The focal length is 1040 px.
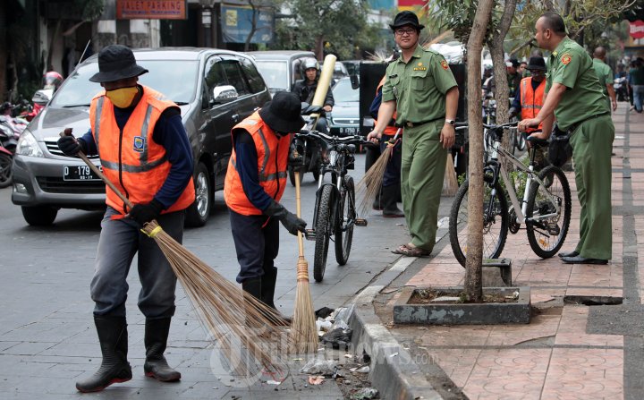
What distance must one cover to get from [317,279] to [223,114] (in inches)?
171

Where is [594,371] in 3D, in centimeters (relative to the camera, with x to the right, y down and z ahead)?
(128, 81, 491)

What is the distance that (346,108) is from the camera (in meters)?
21.3

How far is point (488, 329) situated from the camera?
5.94 m

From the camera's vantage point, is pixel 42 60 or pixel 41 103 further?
pixel 42 60

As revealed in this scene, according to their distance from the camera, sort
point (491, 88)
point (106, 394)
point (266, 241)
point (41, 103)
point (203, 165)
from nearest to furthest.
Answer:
point (106, 394) < point (266, 241) < point (203, 165) < point (41, 103) < point (491, 88)

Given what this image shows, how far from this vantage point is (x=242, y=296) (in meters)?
5.54

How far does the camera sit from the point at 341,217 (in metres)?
8.48

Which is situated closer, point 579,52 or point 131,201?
point 131,201

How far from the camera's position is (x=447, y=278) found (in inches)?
304

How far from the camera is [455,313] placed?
6066mm

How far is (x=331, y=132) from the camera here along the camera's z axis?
1991 cm

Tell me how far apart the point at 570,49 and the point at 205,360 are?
146 inches

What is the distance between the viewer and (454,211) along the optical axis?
25.9 ft

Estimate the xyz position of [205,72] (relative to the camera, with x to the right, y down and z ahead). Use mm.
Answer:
(-1335, -1453, 11930)

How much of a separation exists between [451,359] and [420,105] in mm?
3700

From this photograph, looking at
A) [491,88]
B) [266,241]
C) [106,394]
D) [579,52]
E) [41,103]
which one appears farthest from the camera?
[491,88]

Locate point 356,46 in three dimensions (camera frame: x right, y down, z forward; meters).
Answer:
(1.44, -6.41, 43.47)

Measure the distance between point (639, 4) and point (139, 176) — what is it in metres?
19.4

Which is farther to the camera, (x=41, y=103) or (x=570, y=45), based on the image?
(x=41, y=103)

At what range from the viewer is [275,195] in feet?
20.7

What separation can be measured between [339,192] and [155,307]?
10.3ft

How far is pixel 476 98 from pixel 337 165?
8.03 ft
